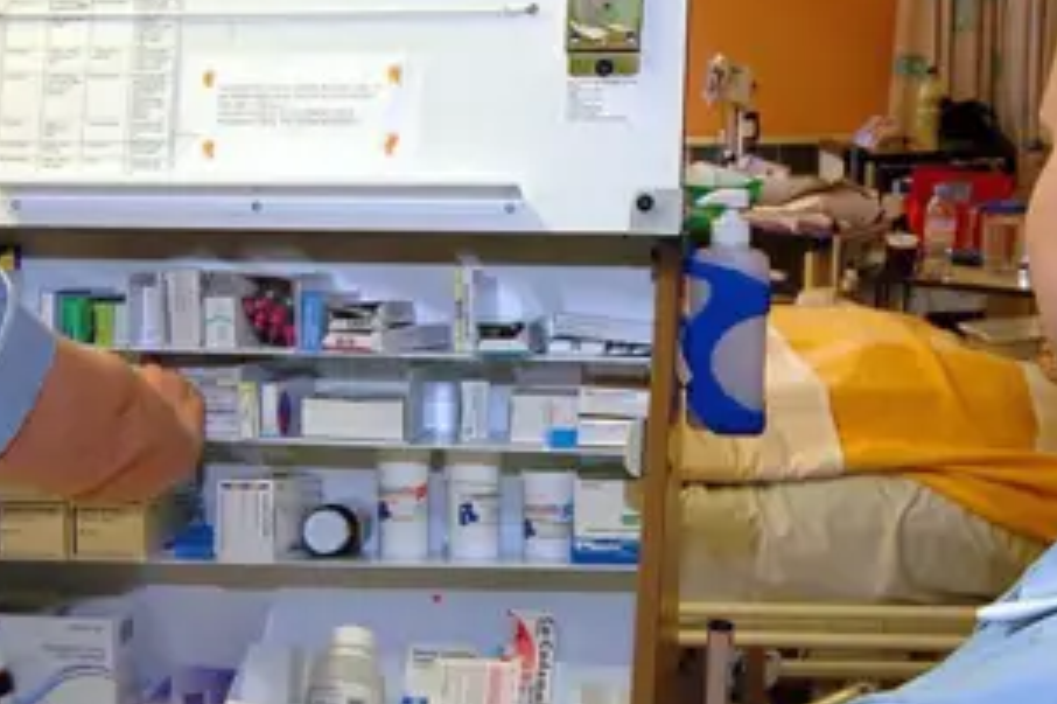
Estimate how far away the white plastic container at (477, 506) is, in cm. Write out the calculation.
Edges: (473, 462), (473, 563)
Physical span ≈ 10.8 cm
Apparent span = 563 - 462 = 101 px
Focal length ≈ 1460 px
Depth = focal length × physical span / apparent span = 1460 × 10.8 / 101 = 156.1 cm
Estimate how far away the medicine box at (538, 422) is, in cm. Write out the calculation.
Edges: (508, 419), (577, 419)
Physical span ≈ 7.3 cm
Apparent span = 577 - 508 = 69 px
Depth = focal length × physical span / apparent span = 1460 × 7.3 / 69 = 154.5 cm
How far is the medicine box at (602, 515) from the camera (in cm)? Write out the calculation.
Edges: (606, 478), (606, 564)
Physical span ≈ 9.1 cm
Apparent span = 564 - 478 = 86 px
Depth = focal length × physical span / apparent span = 1460 × 9.1 / 86 = 154.5 cm
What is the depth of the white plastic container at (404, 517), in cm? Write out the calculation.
Edges: (404, 461), (404, 562)
Physical span ≈ 11.0 cm
Apparent span = 562 - 461 = 101 px
Depth = focal length × physical span / apparent span = 1460 × 11.0 / 101 = 159.0 cm
